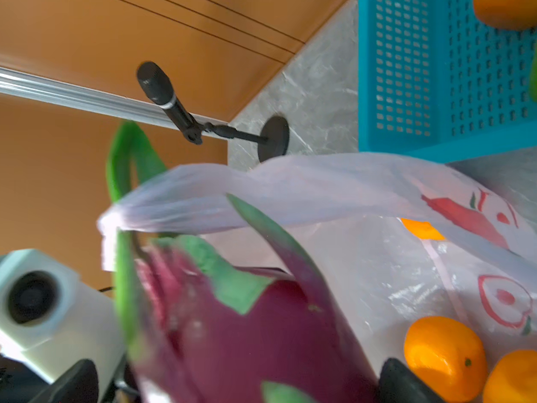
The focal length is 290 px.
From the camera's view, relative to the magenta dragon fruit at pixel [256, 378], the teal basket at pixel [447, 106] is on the right.
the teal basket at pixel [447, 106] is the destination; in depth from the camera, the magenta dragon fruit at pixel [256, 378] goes farther
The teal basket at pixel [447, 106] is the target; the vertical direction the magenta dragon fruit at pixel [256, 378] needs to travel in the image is up.
